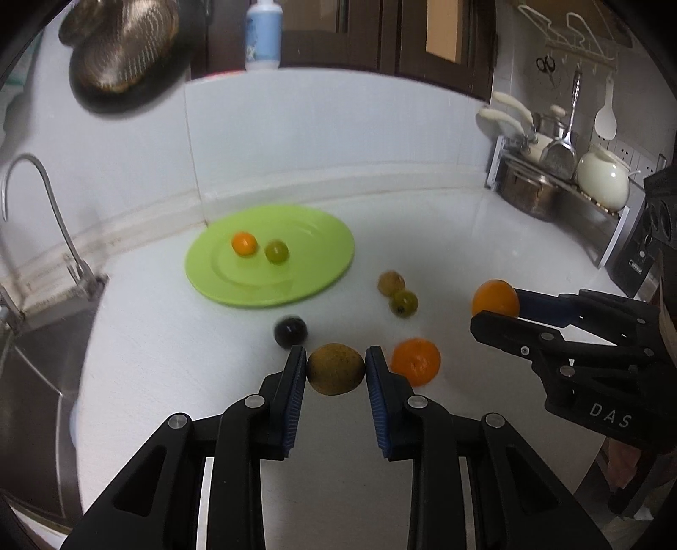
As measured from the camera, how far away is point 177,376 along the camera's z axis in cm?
19.7

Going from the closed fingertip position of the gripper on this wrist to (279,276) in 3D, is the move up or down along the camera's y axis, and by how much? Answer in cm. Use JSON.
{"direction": "up", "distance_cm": 4.7}

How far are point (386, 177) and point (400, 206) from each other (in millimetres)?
77

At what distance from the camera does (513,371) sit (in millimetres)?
208

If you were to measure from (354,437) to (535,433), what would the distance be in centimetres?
17.0

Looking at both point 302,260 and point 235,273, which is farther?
point 302,260

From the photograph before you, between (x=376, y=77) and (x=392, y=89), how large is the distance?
44 mm

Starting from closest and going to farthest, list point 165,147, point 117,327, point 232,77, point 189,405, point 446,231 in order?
point 189,405 → point 117,327 → point 232,77 → point 165,147 → point 446,231

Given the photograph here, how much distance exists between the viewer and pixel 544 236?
0.440 metres

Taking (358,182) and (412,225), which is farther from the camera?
(358,182)

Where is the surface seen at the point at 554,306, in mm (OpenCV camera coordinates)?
(139, 12, 122)

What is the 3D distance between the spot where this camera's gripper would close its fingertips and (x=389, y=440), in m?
0.068

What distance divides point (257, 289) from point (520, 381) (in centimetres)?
29.5

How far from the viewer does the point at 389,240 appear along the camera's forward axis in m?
0.373

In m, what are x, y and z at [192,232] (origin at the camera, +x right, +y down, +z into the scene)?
(-0.241, -0.092, 0.384)

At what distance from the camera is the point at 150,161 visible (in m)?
0.298

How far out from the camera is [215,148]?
33.9 cm

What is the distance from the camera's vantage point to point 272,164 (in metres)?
0.399

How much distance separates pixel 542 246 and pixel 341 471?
536 mm

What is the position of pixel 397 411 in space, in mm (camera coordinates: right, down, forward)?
(20, 39, 74)

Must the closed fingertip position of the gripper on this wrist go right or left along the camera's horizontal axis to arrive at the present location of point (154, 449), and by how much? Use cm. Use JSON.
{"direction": "left", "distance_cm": 5.1}

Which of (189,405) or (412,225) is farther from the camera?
(412,225)

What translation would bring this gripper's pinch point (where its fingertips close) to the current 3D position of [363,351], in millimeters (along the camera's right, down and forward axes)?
(25, 24, 100)

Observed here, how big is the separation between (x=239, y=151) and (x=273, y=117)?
7.8cm

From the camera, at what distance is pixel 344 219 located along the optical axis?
0.414 meters

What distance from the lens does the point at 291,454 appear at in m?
0.159

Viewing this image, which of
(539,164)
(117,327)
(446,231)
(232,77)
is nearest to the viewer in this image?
(117,327)
